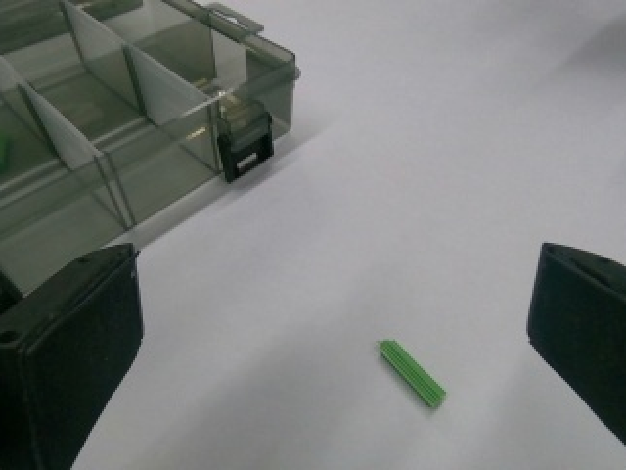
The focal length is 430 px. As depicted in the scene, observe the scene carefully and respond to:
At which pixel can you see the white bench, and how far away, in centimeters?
(482, 177), 21.1 centimeters

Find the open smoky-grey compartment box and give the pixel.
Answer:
(96, 147)

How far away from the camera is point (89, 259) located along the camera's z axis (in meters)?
0.080

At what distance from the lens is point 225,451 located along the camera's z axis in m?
0.125

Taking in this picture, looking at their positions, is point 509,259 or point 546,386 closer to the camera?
point 546,386

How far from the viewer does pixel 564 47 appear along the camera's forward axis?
30.0 centimetres

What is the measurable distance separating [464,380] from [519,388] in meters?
0.018

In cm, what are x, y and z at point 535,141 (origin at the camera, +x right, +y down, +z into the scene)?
(11.8, -4.9, 23.2)

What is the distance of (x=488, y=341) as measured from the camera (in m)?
0.156

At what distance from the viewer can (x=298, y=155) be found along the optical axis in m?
0.211

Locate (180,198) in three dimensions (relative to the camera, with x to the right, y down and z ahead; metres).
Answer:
(-0.059, -0.016, 0.187)

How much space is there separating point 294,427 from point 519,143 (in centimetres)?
18.5

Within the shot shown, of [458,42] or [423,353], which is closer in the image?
[423,353]

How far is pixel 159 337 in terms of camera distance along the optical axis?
14.6 cm

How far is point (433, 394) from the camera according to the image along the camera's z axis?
0.139 meters

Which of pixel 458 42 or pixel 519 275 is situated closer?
pixel 519 275

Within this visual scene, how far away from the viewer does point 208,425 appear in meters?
0.129

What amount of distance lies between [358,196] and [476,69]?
143 millimetres

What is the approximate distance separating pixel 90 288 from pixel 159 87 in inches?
5.73
